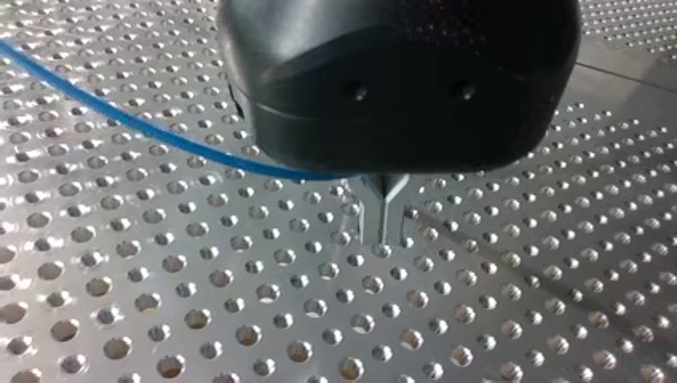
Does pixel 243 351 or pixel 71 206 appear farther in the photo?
pixel 71 206

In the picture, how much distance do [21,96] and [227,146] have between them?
0.359 feet

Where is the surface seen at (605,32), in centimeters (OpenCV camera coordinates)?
(24.5, -15.8, 45.3)

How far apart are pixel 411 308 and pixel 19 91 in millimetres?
229

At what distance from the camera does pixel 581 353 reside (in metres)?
0.201

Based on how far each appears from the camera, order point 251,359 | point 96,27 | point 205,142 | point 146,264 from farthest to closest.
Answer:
point 96,27
point 205,142
point 146,264
point 251,359

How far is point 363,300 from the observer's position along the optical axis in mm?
201

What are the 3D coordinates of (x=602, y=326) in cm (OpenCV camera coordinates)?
(11.4, 5.4, 21.3)

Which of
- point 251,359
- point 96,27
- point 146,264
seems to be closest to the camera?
point 251,359

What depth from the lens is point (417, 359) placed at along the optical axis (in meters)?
0.186

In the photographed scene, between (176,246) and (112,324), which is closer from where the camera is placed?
(112,324)

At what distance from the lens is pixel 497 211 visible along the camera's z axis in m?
0.253

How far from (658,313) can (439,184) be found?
0.117 metres

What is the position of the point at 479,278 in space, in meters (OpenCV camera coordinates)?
(0.062, 0.034, 0.219)

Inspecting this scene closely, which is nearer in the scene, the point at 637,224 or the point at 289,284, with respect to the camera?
the point at 289,284

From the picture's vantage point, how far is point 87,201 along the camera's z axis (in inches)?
8.37

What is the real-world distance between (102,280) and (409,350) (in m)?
0.122

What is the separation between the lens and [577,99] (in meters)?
0.352

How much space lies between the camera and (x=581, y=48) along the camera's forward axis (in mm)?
418

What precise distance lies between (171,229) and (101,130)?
76 mm

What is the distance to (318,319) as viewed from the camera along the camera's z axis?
0.628 feet

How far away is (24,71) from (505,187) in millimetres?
272

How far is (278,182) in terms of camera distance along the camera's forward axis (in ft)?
0.793
